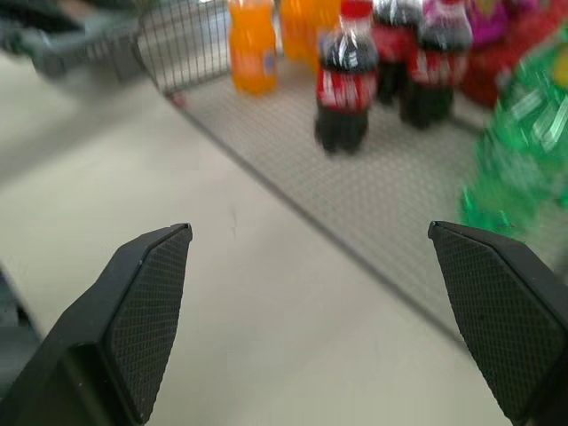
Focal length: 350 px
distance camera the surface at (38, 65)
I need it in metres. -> 0.415 metres.
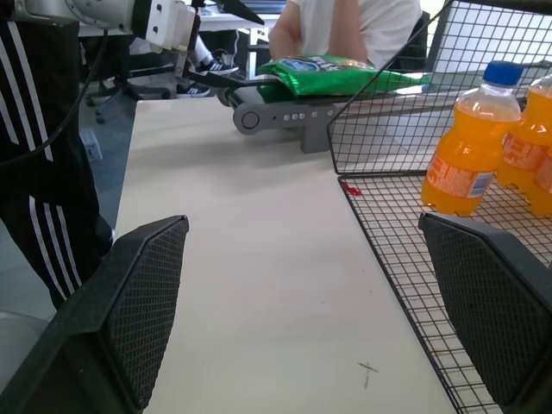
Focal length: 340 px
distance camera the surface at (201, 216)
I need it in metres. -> 0.359 metres.
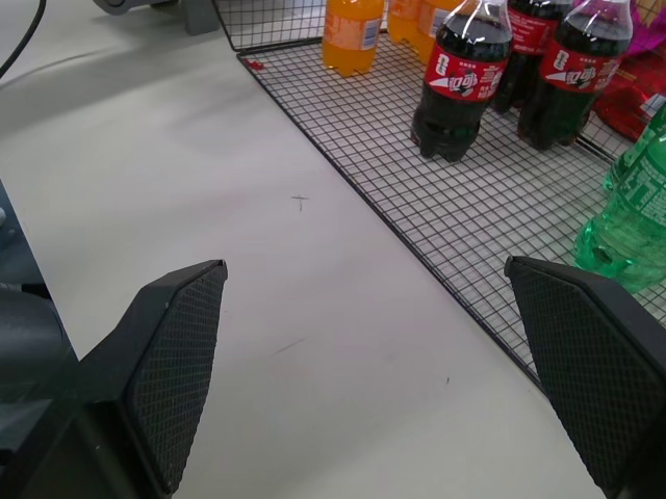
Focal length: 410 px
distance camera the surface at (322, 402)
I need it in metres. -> 0.229 metres.
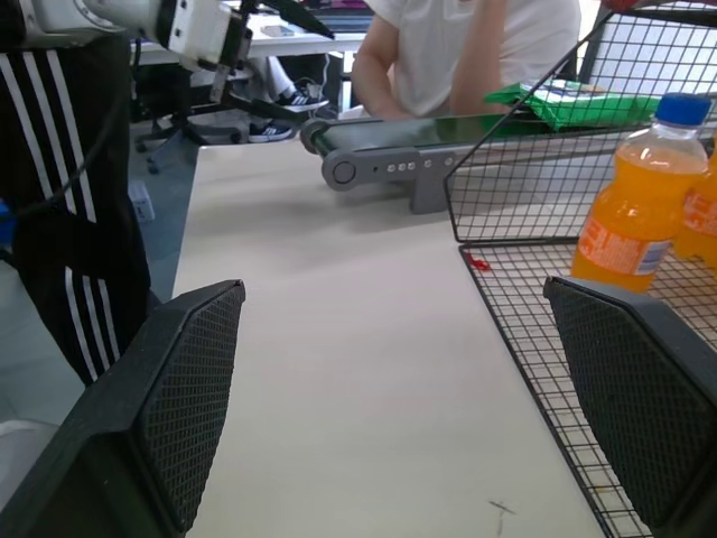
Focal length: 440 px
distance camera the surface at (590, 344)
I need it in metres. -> 0.083 metres.
